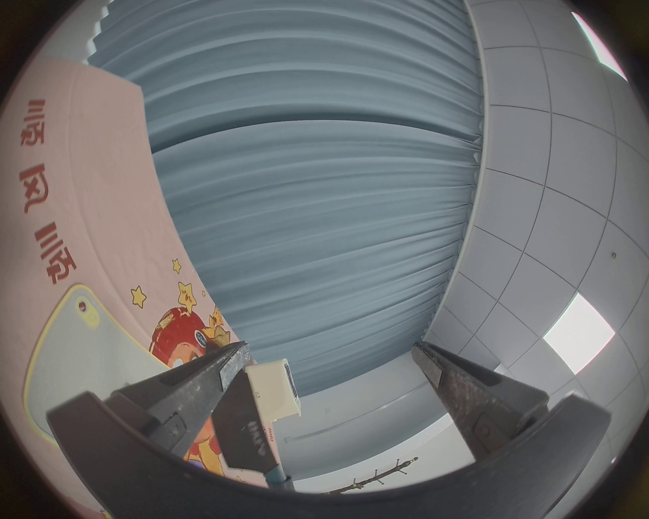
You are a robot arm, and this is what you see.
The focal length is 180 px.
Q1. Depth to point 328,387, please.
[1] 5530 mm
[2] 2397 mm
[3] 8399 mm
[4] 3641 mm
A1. 2

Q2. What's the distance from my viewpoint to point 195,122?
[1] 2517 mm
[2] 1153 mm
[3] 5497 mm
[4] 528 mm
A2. 4

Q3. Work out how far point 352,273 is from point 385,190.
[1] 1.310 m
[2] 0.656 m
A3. 2

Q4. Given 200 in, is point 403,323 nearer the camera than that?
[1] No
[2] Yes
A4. 2

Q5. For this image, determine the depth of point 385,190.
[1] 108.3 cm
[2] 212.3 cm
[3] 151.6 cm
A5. 1

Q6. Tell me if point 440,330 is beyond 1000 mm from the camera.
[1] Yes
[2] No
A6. 1

